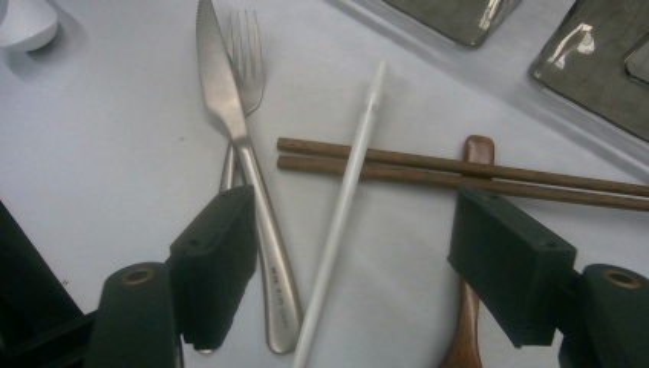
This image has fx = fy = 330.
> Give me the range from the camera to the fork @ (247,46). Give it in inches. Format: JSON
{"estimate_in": 8.8}
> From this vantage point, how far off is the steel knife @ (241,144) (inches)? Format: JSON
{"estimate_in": 7.4}
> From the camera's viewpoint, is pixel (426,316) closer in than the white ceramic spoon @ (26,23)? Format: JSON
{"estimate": true}
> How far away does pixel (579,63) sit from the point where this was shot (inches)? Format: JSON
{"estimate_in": 6.8}
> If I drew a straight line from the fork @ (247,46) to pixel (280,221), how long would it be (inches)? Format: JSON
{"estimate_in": 4.9}
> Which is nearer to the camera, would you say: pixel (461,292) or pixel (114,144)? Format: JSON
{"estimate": "pixel (461,292)"}
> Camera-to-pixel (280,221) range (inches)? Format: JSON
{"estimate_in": 7.1}
